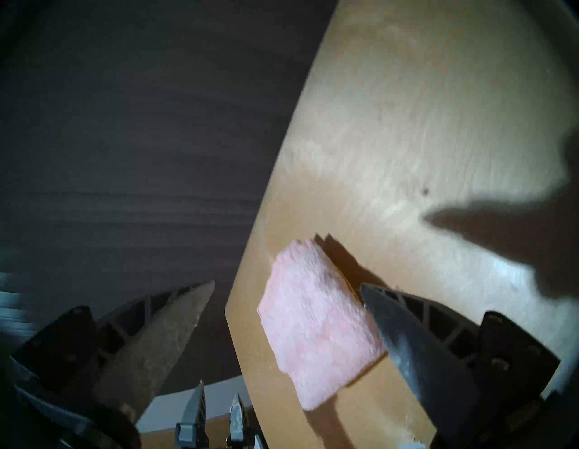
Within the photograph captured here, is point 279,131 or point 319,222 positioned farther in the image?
point 279,131

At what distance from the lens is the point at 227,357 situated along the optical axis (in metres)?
2.140

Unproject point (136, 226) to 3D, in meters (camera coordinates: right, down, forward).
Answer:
(-0.728, 0.020, 1.008)

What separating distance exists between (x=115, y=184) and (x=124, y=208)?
12.6cm

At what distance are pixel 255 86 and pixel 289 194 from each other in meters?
0.618

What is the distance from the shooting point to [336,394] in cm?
30.4

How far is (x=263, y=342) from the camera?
0.518 meters

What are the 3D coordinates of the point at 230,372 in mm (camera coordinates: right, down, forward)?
(-577, 1542, 2112)

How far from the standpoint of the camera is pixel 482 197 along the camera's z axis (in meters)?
0.161

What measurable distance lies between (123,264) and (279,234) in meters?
1.124

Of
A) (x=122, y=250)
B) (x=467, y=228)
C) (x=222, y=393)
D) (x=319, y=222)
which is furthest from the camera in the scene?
(x=222, y=393)

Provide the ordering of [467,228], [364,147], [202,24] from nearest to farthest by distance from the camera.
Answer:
[467,228] < [364,147] < [202,24]

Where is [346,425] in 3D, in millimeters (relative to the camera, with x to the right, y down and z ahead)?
(91, 306, 281)

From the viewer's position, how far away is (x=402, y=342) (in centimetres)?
7.5

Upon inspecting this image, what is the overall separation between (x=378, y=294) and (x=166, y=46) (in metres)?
0.895

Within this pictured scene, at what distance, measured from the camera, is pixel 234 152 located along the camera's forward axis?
96.2 cm

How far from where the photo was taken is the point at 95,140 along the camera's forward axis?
27.49 inches

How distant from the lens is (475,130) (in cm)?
16.2

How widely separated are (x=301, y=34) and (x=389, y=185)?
81.8cm

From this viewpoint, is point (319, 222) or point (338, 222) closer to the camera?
point (338, 222)

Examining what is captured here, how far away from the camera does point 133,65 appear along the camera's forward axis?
0.596 m

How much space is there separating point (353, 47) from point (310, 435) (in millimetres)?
662

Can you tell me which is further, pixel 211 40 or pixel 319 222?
pixel 211 40
